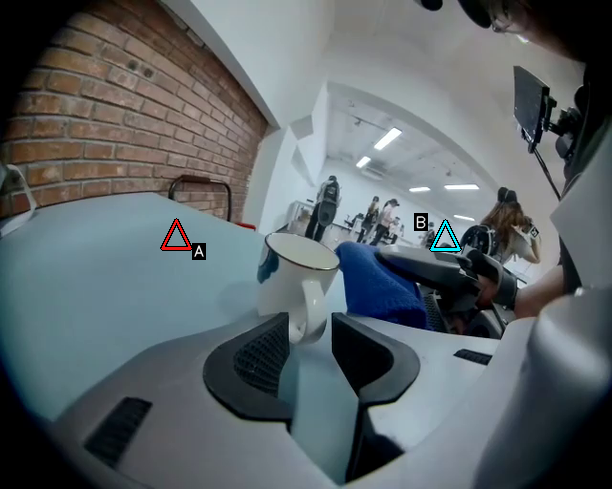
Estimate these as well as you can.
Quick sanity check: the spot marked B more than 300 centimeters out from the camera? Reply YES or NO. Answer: YES
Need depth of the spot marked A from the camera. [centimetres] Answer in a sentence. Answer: From the lens, the spot marked A is about 24.1 centimeters away.
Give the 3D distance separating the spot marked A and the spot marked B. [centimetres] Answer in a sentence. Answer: Measured in 3D, the distance from the spot marked A to the spot marked B is 731.9 centimeters.
